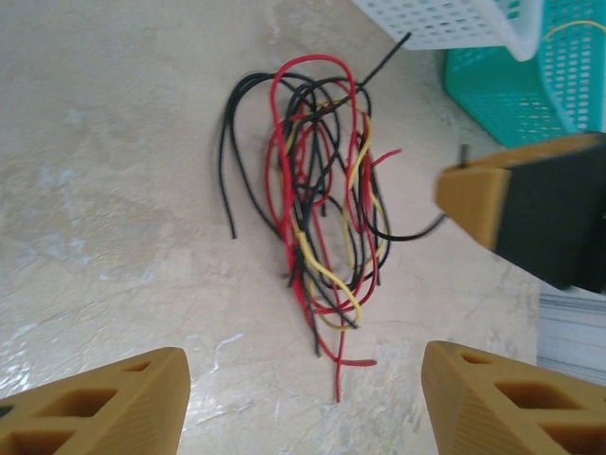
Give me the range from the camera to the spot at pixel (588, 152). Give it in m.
Looks like 0.131m.

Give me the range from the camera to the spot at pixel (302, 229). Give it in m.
Looks like 0.245m.

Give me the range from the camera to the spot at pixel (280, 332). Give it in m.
Looks like 0.257m.

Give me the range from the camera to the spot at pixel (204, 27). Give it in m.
Looks like 0.219m.

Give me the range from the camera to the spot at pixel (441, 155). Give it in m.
Looks like 0.410m.

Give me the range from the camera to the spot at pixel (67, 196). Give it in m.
Looks like 0.172m.

